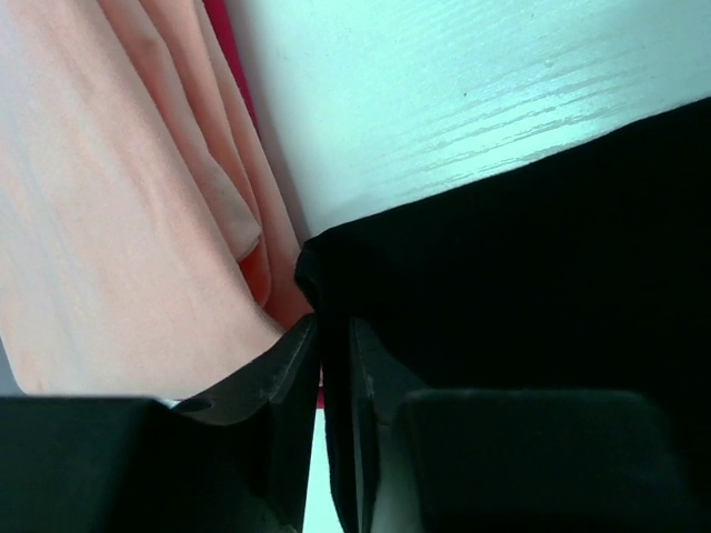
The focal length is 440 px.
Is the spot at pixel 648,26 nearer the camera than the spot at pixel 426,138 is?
yes
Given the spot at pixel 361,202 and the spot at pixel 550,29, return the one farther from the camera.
spot at pixel 361,202
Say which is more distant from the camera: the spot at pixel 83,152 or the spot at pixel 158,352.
spot at pixel 158,352
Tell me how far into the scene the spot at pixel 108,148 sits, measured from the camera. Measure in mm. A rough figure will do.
127
